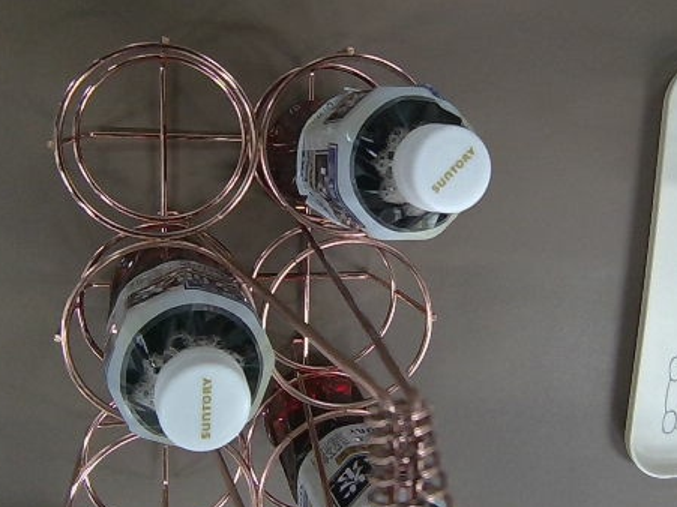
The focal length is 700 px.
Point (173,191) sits 16.7 inches from the camera.
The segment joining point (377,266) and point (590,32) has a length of 8.5 inches.
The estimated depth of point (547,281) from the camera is 19.1 inches.
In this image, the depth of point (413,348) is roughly 18.6 inches.
